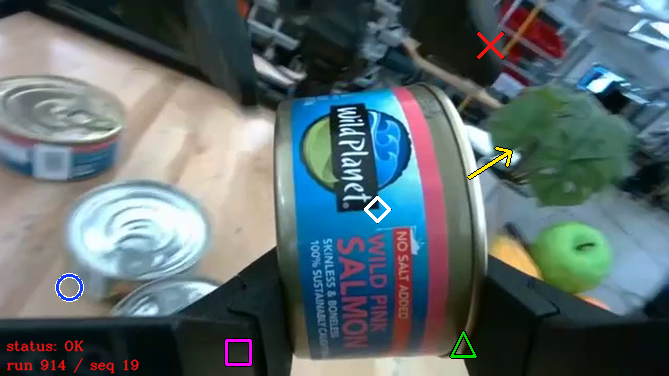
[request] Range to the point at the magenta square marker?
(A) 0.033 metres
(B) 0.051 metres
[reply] (B)
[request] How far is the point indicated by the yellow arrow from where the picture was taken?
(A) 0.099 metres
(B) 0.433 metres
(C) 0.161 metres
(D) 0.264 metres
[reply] (B)
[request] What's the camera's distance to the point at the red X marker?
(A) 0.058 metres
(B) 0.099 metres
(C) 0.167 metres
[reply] (B)
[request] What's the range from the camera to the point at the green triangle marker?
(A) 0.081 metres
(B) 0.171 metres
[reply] (A)
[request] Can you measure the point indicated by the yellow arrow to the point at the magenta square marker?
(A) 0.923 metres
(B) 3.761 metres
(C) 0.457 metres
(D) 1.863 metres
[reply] (C)
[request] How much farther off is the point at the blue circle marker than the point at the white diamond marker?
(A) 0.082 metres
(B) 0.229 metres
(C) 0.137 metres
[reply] (C)
